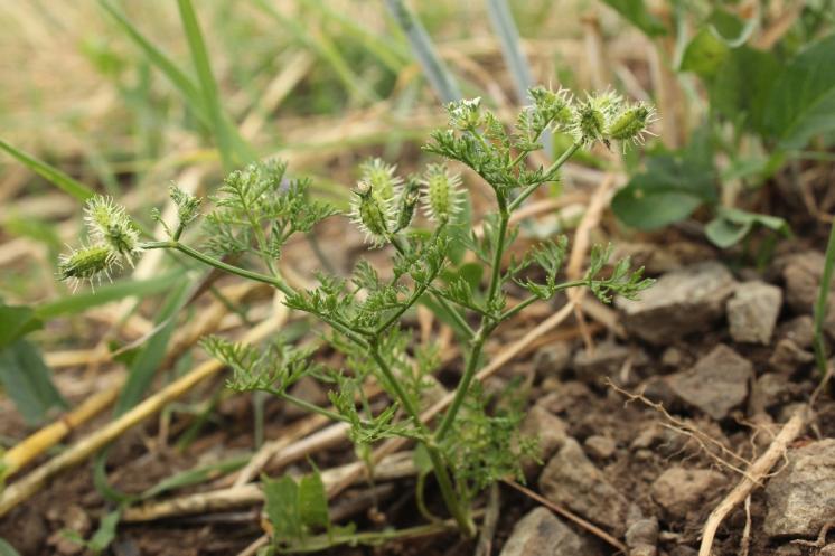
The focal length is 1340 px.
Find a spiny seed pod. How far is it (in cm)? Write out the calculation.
Location: (112, 227)
Edges: (90, 199), (135, 255)
Apparent size = √((135 - 90)² + (255 - 199)²) = 72 px
Physical size ≈ 1.4 cm
Distance from the camera = focal length × physical size / apparent size = 1340 × 1.4 / 72 = 26.1 cm
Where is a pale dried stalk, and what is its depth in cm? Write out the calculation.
Location: (256, 495)
Edges: (122, 517), (413, 463)
Apparent size = √((413 - 122)² + (517 - 463)²) = 296 px
Physical size ≈ 7.3 cm
Distance from the camera = focal length × physical size / apparent size = 1340 × 7.3 / 296 = 33.0 cm
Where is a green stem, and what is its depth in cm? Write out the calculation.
Location: (431, 446)
Edges: (373, 344), (471, 534)
Apparent size = √((471 - 373)² + (534 - 344)²) = 214 px
Physical size ≈ 4.7 cm
Distance from the camera = focal length × physical size / apparent size = 1340 × 4.7 / 214 = 29.4 cm
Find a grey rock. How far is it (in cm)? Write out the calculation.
Location: (679, 303)
Edges: (627, 328), (732, 279)
Apparent size = √((732 - 627)² + (328 - 279)²) = 116 px
Physical size ≈ 2.9 cm
Distance from the camera = focal length × physical size / apparent size = 1340 × 2.9 / 116 = 33.5 cm
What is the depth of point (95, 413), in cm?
36.7
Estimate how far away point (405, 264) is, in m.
0.264
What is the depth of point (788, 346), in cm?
32.1
